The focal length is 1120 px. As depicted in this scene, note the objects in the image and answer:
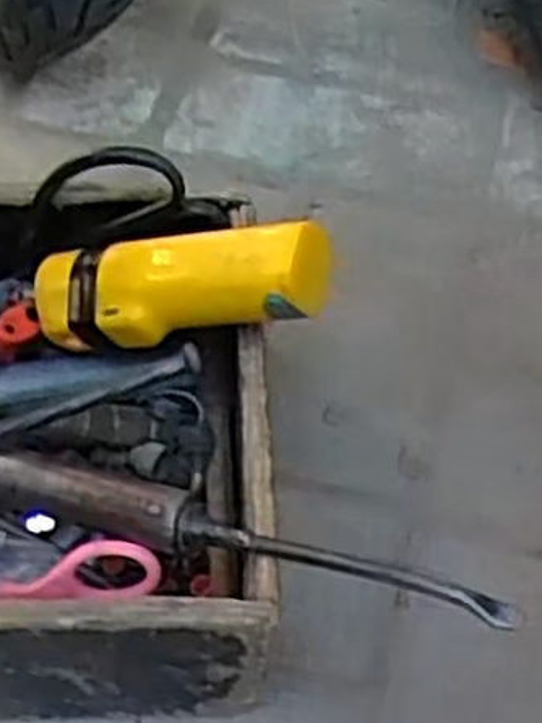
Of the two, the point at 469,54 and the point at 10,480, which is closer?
the point at 10,480

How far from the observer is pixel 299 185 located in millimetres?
667

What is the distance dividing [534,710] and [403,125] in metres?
0.369

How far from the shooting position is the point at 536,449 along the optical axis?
57.8 cm

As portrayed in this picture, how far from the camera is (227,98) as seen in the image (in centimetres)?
71.1

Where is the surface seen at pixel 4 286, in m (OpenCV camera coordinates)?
(-0.129, -0.036, 0.535)

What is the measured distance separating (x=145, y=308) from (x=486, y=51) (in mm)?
378

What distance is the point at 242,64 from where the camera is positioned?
730 millimetres

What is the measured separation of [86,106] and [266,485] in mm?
346

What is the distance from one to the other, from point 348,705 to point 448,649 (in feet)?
0.172

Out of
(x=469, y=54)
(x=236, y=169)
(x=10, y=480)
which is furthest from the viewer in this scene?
(x=469, y=54)

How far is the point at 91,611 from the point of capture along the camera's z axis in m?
0.395

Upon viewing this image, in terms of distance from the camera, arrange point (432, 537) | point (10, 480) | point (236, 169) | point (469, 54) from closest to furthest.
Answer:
point (10, 480) → point (432, 537) → point (236, 169) → point (469, 54)

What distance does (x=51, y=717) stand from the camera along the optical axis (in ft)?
1.534

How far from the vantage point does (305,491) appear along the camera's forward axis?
1.797ft

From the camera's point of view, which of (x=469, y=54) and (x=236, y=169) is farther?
(x=469, y=54)

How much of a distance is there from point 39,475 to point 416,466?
7.86 inches

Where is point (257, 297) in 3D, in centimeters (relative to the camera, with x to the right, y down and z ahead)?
(-0.6, -2.6, 45.2)

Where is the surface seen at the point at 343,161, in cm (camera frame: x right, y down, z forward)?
(4.3, -12.1, 68.7)

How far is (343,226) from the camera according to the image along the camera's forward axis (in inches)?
25.37

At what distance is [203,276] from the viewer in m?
0.459
